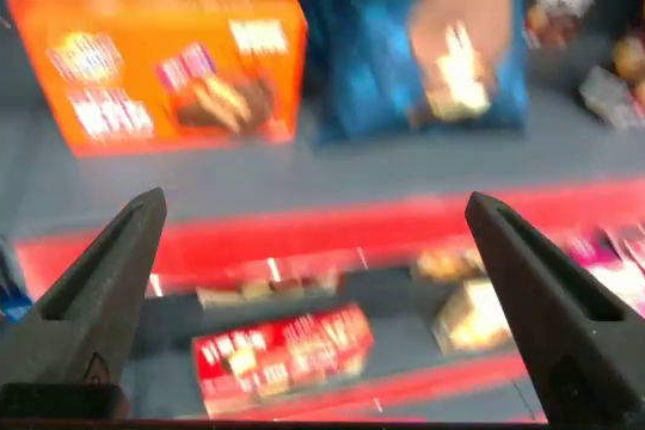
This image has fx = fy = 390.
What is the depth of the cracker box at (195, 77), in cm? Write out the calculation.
Actual size ≈ 17.8 cm
Endpoints: (38, 77), (300, 77)
Size in the image = 300 − 38 = 262 px
Distance from the camera = focal length × actual size ÷ size in the image = 390 × 17.8 ÷ 262 = 26.5 cm
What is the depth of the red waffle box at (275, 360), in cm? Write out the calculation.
Actual size ≈ 23.6 cm
Endpoints: (199, 378), (371, 339)
Size in the image = √((371 − 199)² + (378 − 339)²) = 176 px
Distance from the camera = focal length × actual size ÷ size in the image = 390 × 23.6 ÷ 176 = 52.3 cm
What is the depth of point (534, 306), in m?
0.087
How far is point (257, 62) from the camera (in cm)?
27.9
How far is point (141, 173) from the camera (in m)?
0.287
